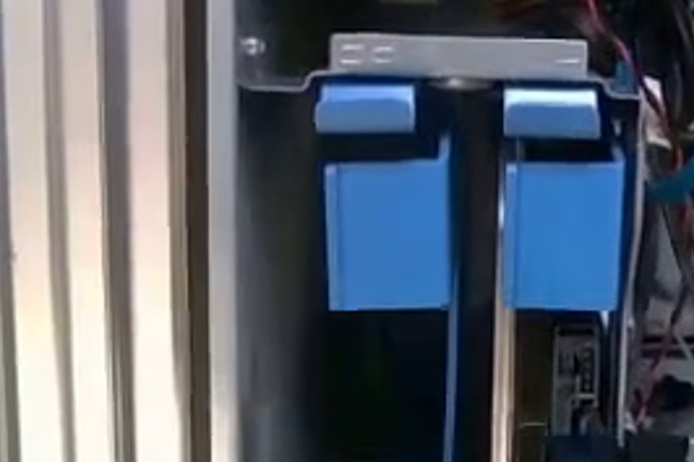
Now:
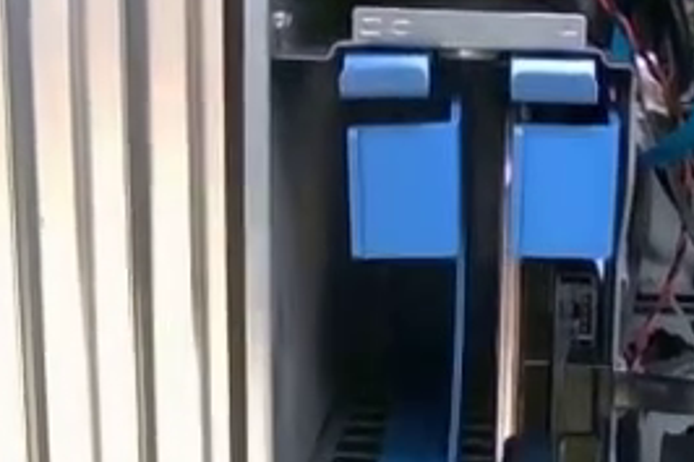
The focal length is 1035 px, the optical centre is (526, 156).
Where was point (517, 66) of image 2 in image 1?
[512, 97]
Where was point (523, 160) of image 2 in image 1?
[517, 200]
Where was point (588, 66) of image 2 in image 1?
[589, 96]
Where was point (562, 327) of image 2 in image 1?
[561, 384]
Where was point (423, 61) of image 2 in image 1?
[409, 92]
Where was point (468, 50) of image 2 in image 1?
[458, 80]
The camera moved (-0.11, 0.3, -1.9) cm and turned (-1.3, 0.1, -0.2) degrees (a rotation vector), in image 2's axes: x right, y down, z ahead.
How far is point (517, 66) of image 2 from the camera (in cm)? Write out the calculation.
Match in image 1: (512, 97)
Lens distortion: small
With the camera's turn undone = (512, 97) rotated by (1.3, -0.1, 0.2) degrees = (510, 73)
Shift in x = 510 - 517 = -7 px, too small to triangulate
Depth: about 19.3 cm
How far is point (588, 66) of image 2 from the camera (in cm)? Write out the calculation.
Match in image 1: (589, 96)
Lens distortion: small
With the camera's turn undone = (589, 96) rotated by (1.3, -0.1, 0.2) degrees = (588, 73)
Shift in y = 73 - 66 = 7 px, too small to triangulate
Depth: about 19.6 cm
